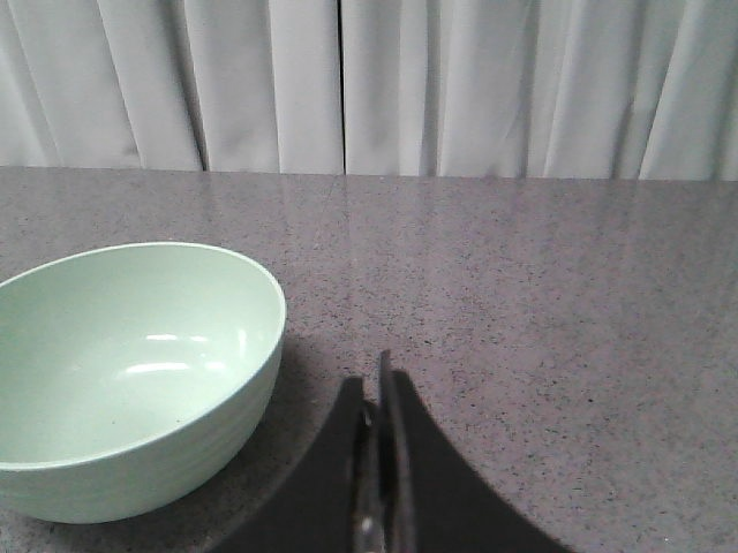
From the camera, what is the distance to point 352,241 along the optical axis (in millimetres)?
615

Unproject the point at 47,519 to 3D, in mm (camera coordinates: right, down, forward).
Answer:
(-155, 125, 280)

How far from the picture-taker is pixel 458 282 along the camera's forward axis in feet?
1.78

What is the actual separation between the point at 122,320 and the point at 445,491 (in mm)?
387

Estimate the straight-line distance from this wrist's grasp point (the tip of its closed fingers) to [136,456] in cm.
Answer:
17.8

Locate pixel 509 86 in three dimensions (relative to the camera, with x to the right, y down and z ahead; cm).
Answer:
(17.7, -21.7, 70.2)

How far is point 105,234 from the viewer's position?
0.63 m

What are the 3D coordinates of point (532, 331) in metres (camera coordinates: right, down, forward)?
(0.139, 0.057, 0.475)

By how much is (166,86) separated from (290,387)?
1.600 ft

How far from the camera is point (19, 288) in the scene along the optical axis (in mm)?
371

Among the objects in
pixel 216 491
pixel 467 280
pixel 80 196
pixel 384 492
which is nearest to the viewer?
pixel 384 492

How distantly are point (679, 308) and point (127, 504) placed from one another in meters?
0.46

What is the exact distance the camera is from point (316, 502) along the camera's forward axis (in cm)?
7.1

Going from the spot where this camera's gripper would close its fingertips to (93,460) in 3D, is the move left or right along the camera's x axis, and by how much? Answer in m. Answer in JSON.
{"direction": "left", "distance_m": 0.118}

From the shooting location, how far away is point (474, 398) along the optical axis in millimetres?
408

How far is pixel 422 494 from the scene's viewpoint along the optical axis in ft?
0.24

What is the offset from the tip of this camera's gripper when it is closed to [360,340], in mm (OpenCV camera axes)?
(-7, 32, 351)

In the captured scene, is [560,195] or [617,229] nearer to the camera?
[617,229]

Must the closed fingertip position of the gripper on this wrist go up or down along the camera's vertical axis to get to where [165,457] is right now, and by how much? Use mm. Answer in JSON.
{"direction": "down", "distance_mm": 58}

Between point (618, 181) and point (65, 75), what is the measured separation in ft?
2.39

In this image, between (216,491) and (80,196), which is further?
(80,196)

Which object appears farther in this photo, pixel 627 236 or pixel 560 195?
pixel 560 195

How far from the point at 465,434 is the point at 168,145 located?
586 mm

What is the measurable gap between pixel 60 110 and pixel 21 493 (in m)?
0.65

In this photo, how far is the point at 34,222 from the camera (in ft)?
2.16

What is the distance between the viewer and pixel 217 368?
0.41 metres

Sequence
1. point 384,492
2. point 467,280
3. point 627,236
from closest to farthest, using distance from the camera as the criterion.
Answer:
1. point 384,492
2. point 467,280
3. point 627,236
